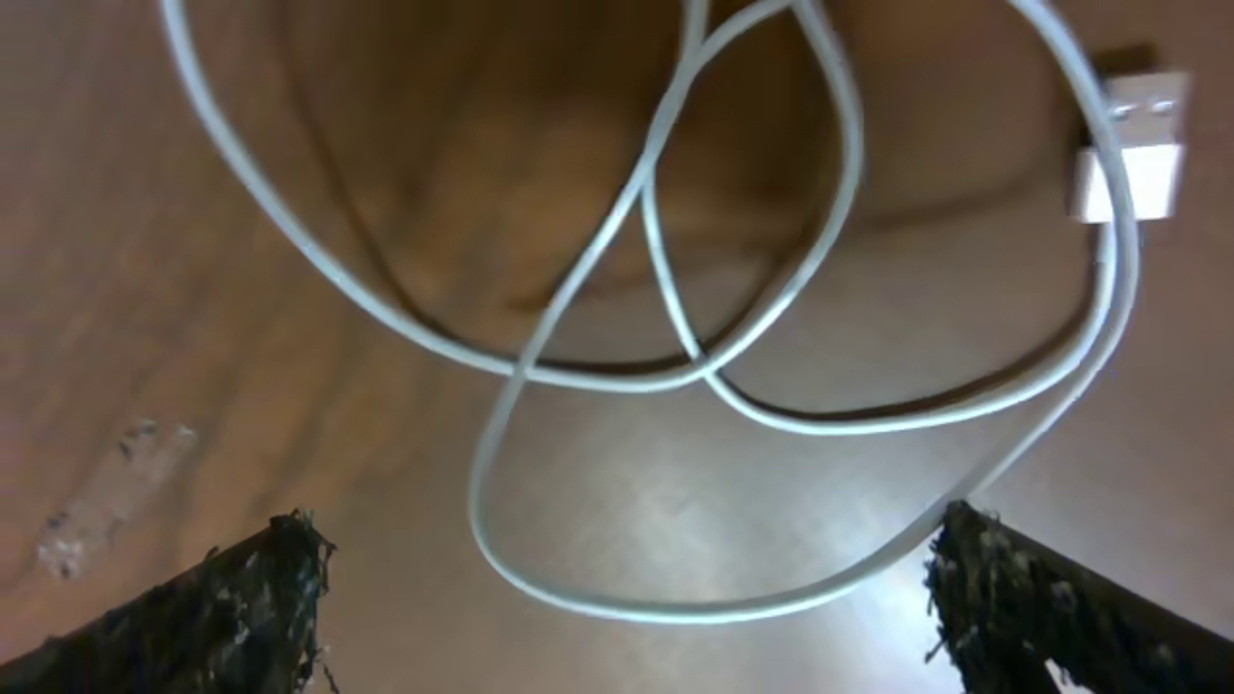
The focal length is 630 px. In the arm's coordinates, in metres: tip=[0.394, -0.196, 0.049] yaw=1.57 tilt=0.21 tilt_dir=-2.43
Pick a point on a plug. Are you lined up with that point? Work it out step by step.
Plug: at (1146, 95)
Where the gripper would land: (646, 423)
Gap right in the image ≈ 0.092 m
Gap up in the image ≈ 0.073 m
Image right, in the arm's axes = (cos(yaw), sin(yaw)) = (cos(1.57), sin(1.57)) = (0.001, 1.000)
Image up, in the arm's axes = (-sin(yaw), cos(yaw)) = (-1.000, 0.001)
Move = gap right × image right + gap up × image up = 0.092 × (0.001, 1.000) + 0.073 × (-1.000, 0.001) = (-0.073, 0.092) m
Target = tip + move = (0.394, -0.196) + (-0.073, 0.092) = (0.321, -0.104) m
Length of the move = √((-0.073)² + 0.092²) = 0.117 m
Lined up (within 0.02 m)? 0.117 ≥ 0.02, so no
